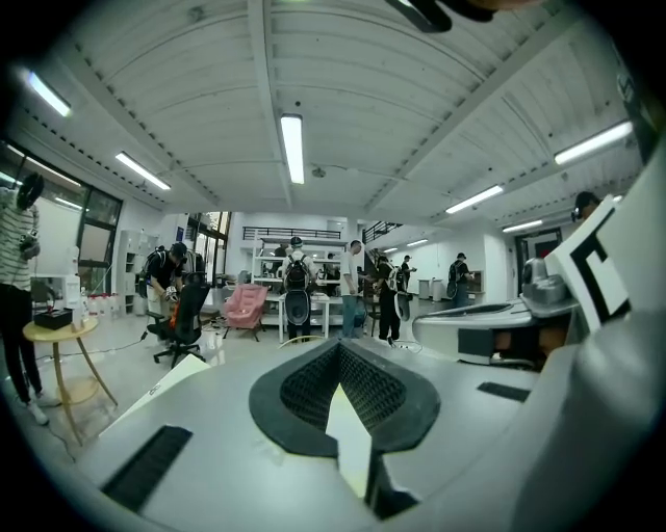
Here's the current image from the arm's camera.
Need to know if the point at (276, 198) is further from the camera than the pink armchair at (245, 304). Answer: Yes.
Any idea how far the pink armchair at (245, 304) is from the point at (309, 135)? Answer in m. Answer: 2.82 m.
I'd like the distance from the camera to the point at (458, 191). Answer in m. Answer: 2.51 m.
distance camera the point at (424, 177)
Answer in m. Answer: 2.30 m.
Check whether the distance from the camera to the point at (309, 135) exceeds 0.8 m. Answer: Yes.
